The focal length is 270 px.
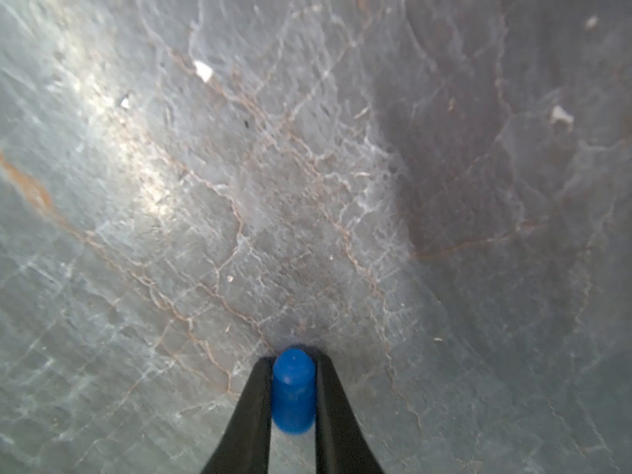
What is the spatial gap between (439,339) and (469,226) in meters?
0.041

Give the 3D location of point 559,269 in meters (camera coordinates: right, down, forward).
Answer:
(0.081, 0.010, 0.099)

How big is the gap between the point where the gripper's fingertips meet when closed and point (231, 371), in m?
0.022

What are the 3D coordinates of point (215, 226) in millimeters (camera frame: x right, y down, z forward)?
(-30, -3, 76)

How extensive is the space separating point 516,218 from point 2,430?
0.199 m

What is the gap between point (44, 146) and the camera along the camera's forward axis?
0.061 metres

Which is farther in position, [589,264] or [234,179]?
[589,264]

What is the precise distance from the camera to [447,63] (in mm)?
70

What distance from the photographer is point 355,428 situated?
7.1 cm

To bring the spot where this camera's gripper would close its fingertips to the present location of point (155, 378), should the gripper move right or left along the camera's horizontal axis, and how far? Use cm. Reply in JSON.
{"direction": "left", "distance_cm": 5.0}

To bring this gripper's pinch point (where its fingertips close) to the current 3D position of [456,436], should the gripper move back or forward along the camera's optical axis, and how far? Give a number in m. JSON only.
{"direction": "forward", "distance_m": 0.030}

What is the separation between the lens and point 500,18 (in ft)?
0.223

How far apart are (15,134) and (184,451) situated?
12.2cm

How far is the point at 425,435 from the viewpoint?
0.124 m

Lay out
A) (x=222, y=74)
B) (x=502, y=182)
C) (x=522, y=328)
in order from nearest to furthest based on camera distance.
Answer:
(x=222, y=74), (x=502, y=182), (x=522, y=328)

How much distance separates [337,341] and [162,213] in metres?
0.071

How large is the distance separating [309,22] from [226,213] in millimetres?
49

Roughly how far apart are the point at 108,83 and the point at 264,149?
40 mm

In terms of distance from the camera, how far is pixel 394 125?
7.3cm

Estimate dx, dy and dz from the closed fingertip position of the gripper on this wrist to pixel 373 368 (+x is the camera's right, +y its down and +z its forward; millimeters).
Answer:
(31, -2, 9)

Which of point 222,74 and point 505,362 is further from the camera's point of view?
point 505,362

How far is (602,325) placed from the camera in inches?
4.40

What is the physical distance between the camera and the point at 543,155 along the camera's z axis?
8.3 centimetres

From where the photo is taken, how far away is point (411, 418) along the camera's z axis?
11.8cm

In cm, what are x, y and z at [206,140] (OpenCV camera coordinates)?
(-2.9, -2.4, 6.7)

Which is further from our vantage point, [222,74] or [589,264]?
[589,264]

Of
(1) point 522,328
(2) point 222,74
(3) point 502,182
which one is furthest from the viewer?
(1) point 522,328
